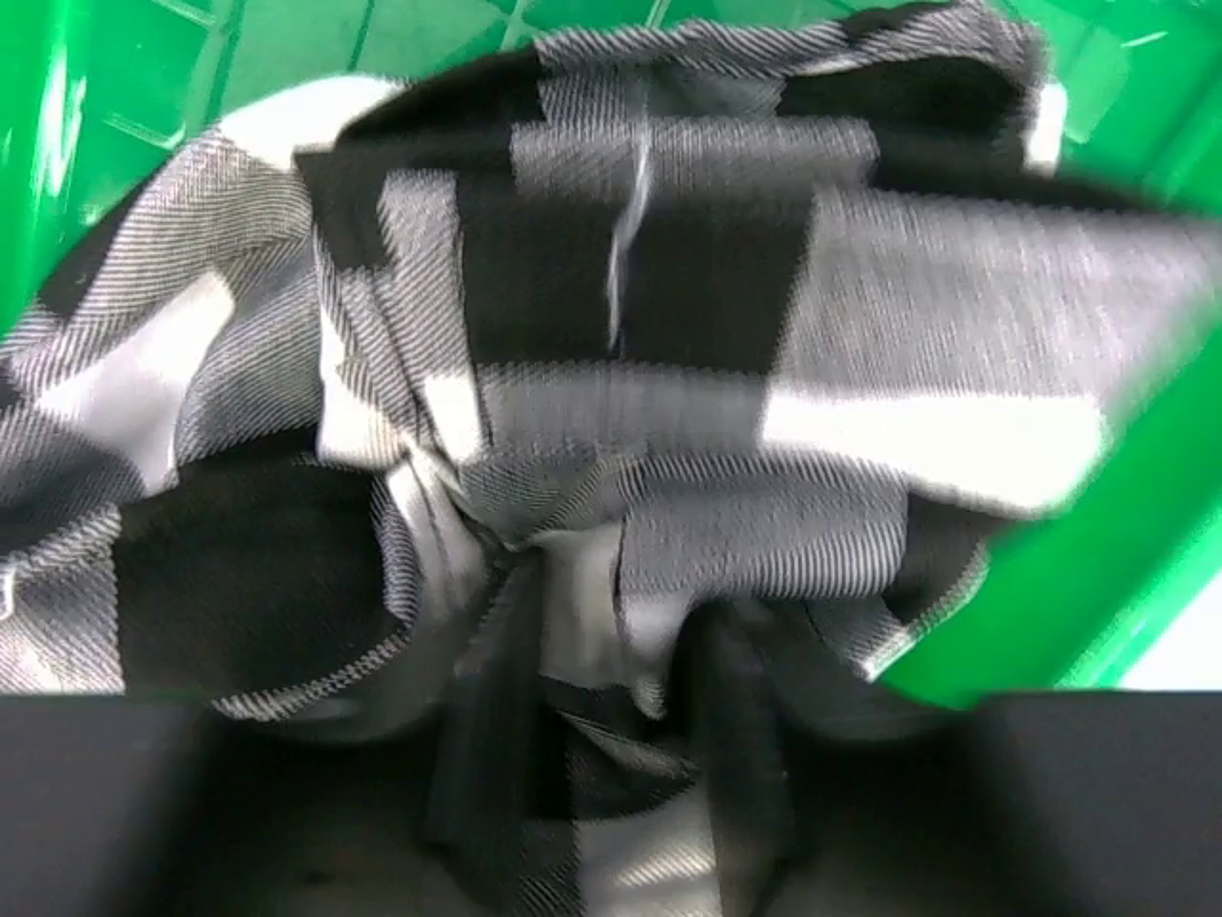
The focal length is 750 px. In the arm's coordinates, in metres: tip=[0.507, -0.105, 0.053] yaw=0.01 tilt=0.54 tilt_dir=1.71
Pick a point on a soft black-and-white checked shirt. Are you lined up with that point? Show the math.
Soft black-and-white checked shirt: pixel (631, 383)
Where the gripper would land: (609, 564)
Error right in the image ≈ 0.007 m
Error up in the image ≈ 0.047 m
Image right, in the arm's axes = (cos(yaw), sin(yaw)) = (cos(0.01), sin(0.01)) = (1.000, 0.010)
Image up, in the arm's axes = (-sin(yaw), cos(yaw)) = (-0.010, 1.000)
Move = error right × image right + error up × image up = 0.007 × (1.000, 0.010) + 0.047 × (-0.010, 1.000) = (0.007, 0.047) m
Target = tip + move = (0.507, -0.105) + (0.007, 0.047) = (0.514, -0.058) m
Length of the move = √(0.007² + 0.047²) = 0.048 m
Lined up (within 0.02 m)? 0.048 ≥ 0.02, so no
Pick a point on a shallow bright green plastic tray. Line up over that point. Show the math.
Shallow bright green plastic tray: pixel (1146, 516)
Where the gripper would land: (609, 564)
Error right in the image ≈ 0.096 m
Error up in the image ≈ 0.016 m
Image right, in the arm's axes = (cos(yaw), sin(yaw)) = (cos(0.01), sin(0.01)) = (1.000, 0.010)
Image up, in the arm's axes = (-sin(yaw), cos(yaw)) = (-0.010, 1.000)
Move = error right × image right + error up × image up = 0.096 × (1.000, 0.010) + 0.016 × (-0.010, 1.000) = (0.096, 0.017) m
Target = tip + move = (0.507, -0.105) + (0.096, 0.017) = (0.603, -0.088) m
Length of the move = √(0.096² + 0.017²) = 0.097 m
Lined up before moving (within 0.02 m)? 0.097 ≥ 0.02, so no
